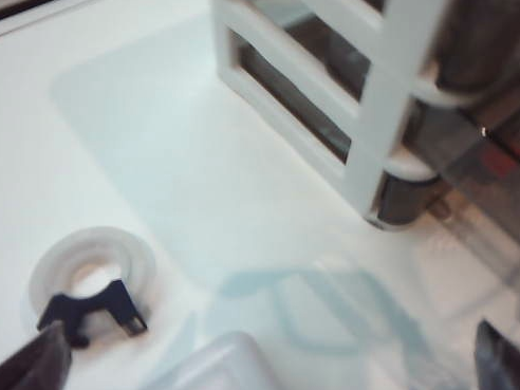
- does the gripper need to shift left to line up with the small black clip at column 92, row 311
Return JSON.
- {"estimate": true}
- From the wrist camera view, how far is the case at column 218, row 371 from the fingertips (mm)? Roughly is fine. Return JSON.
- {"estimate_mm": 128}
- From the fingertips, how far forward (along the gripper axis) is the small black clip at column 92, row 311 (mm)? Roughly is fine. Return JSON.
- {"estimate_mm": 82}
- Advance the TCP 170 mm along its approach direction: would it remain short of the drawer at column 392, row 87? Return JSON.
- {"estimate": false}
- Along the tool's up/down axis, how far is the drawer at column 392, row 87 from the gripper's pointing line (mm)? Roughly is fine. Return JSON. Positive means down.
- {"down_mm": -10}
- The drawer at column 392, row 87, left or right of the fingertips, and how much (mm)? Roughly is fine. Return JSON. Use signs: + is left.
- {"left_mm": -38}
